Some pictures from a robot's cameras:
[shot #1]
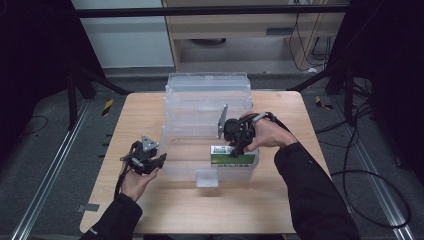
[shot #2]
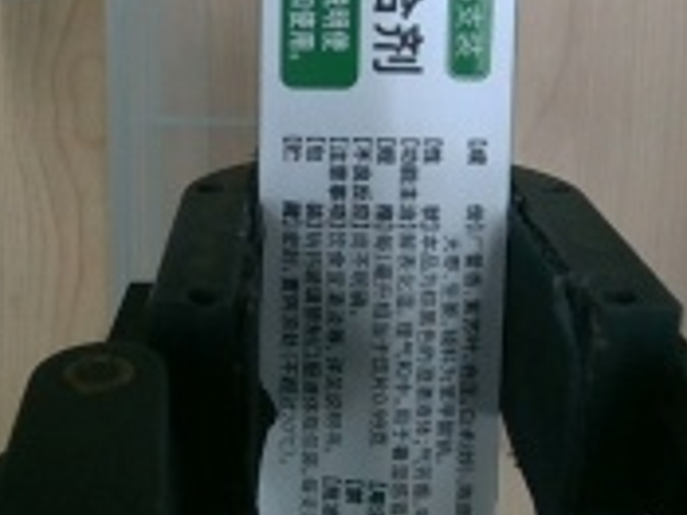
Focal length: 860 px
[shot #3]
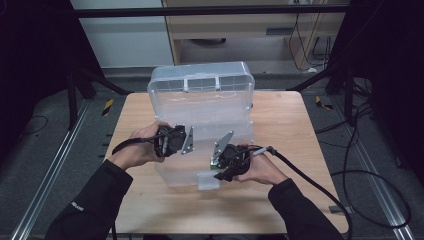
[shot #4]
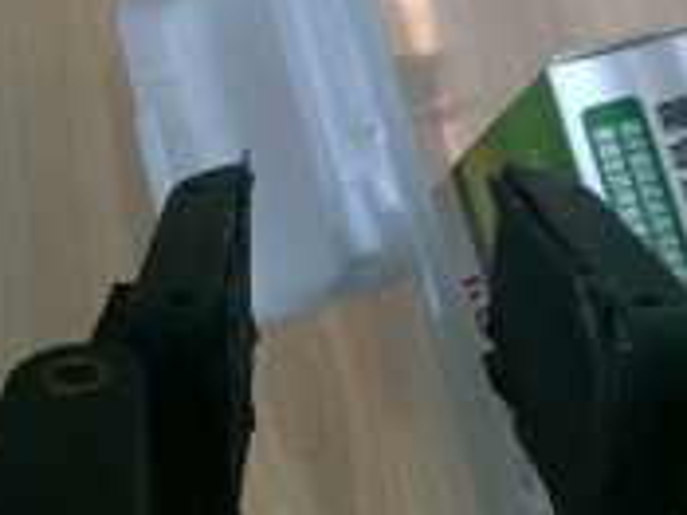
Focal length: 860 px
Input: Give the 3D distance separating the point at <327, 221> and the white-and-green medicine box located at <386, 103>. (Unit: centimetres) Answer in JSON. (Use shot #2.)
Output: {"result_cm": 1.5}
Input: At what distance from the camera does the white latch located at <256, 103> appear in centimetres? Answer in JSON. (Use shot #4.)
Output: {"result_cm": 15.1}
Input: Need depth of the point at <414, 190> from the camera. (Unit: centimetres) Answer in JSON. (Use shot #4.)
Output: {"result_cm": 10.6}
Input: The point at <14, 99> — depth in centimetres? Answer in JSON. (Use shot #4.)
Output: {"result_cm": 21.1}
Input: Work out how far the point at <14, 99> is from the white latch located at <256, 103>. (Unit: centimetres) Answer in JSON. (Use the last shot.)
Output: {"result_cm": 9.2}
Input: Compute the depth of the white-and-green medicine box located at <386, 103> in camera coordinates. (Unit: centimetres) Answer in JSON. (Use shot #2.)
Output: {"result_cm": 9.4}
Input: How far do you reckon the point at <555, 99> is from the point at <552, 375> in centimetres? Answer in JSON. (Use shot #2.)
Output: {"result_cm": 16.6}
